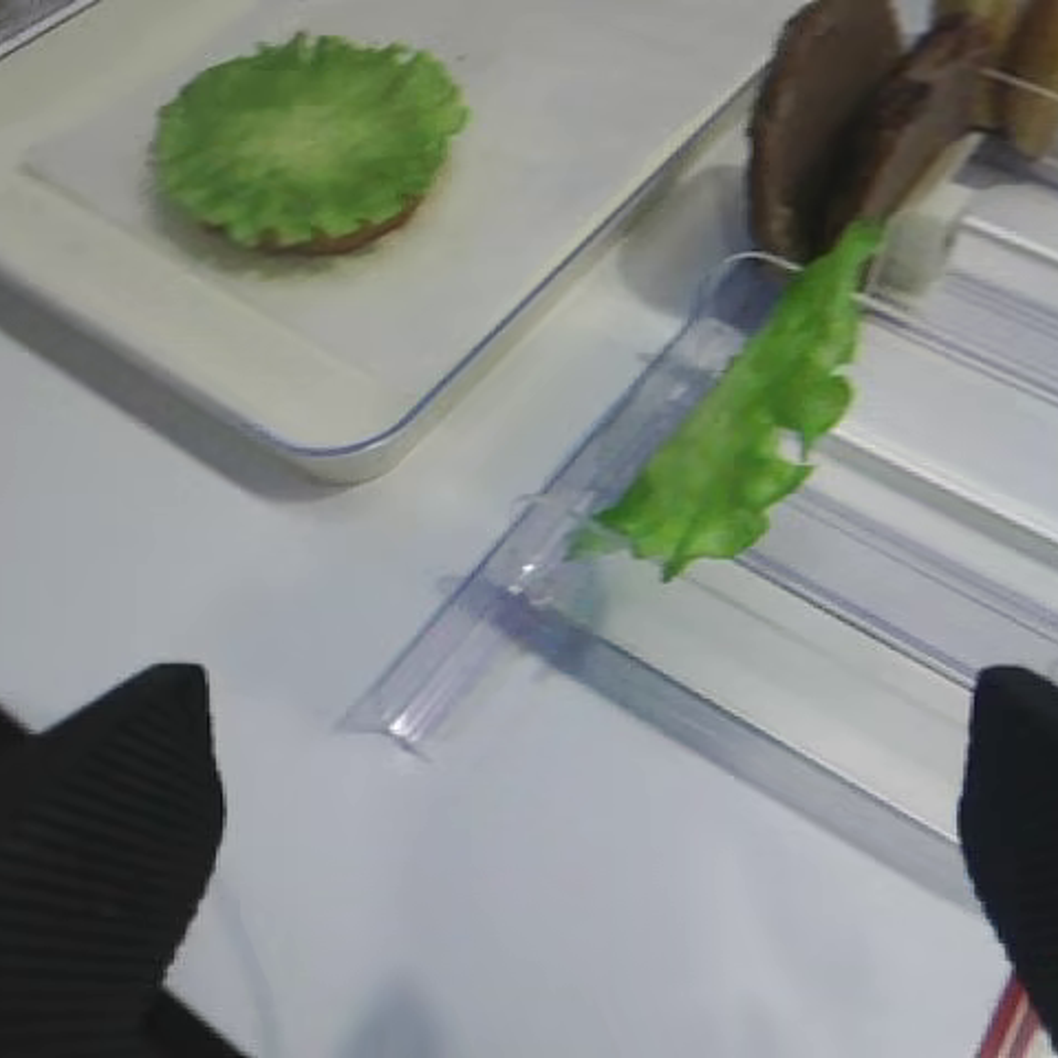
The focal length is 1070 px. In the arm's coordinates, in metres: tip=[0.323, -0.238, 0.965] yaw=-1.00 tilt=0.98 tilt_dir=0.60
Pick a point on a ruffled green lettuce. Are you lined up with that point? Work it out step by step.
Ruffled green lettuce: at (311, 137)
Spot straight below the gripper: (615, 992)
Offset right in the picture ≈ -0.111 m
Offset up in the picture ≈ 0.291 m
Picture right, in the arm's axes = (cos(yaw), sin(yaw)) = (cos(-1.00), sin(-1.00)) = (0.540, -0.841)
Picture up, in the arm's axes = (-sin(yaw), cos(yaw)) = (0.841, 0.540)
Move = offset right × picture right + offset up × picture up = -0.111 × (0.540, -0.841) + 0.291 × (0.841, 0.540) = (0.185, 0.250) m
Goal = tip + move = (0.323, -0.238) + (0.185, 0.250) = (0.508, 0.012) m
Distance to move = √(0.185² + 0.250²) = 0.311 m
Lined up (within 0.02 m)? 0.311 ≥ 0.02, so no
